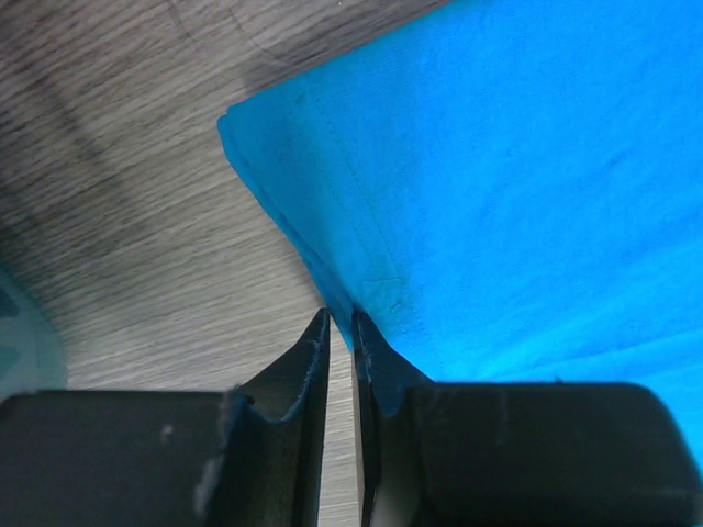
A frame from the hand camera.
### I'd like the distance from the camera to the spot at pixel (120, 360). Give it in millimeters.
175mm.

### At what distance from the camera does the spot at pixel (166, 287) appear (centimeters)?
15.2cm.

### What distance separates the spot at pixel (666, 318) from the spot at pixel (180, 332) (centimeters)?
17.2cm.

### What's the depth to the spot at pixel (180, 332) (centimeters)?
16.4cm.

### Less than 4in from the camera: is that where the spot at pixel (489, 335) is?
No.

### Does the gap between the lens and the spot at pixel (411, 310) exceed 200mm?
No.

